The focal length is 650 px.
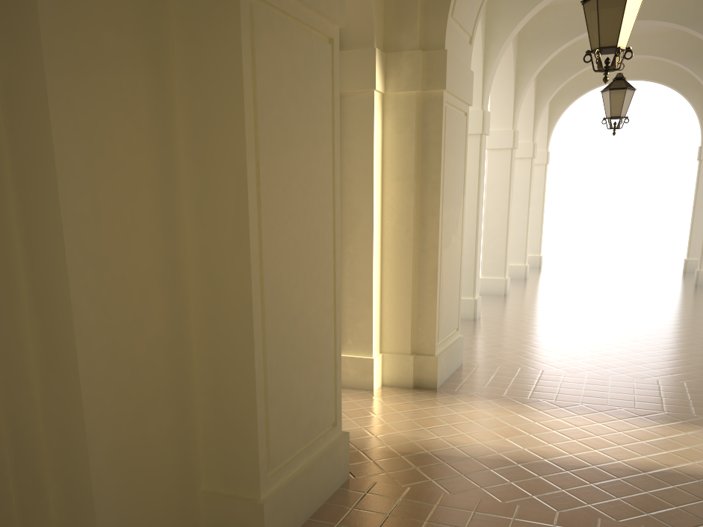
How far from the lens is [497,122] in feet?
54.7

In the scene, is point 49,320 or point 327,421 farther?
point 327,421

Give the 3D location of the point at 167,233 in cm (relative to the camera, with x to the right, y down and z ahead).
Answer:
(-110, -17, 397)

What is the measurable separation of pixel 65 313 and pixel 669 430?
606cm

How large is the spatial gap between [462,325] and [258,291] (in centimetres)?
915

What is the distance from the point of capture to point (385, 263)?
834 cm

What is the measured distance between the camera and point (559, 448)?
20.2 ft

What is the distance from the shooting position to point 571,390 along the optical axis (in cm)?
818

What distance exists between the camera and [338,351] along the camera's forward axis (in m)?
5.31

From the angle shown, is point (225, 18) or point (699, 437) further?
point (699, 437)

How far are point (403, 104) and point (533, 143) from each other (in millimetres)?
12981

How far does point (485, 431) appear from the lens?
668 centimetres

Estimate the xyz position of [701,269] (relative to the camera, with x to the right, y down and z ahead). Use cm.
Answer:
(977, 20, 1862)

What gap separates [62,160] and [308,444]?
8.88ft

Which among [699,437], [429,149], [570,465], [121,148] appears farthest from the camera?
[429,149]

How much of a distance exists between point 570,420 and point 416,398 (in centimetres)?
182

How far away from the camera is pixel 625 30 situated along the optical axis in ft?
19.0

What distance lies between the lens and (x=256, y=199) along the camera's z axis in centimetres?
406

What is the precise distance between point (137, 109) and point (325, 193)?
1.61m

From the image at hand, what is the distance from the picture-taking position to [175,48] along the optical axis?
4052 millimetres

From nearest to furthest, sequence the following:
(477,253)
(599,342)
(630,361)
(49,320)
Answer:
(49,320)
(630,361)
(599,342)
(477,253)

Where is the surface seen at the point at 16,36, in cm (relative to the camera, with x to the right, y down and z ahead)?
(-153, -102, 320)

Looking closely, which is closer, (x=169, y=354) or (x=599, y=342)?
(x=169, y=354)
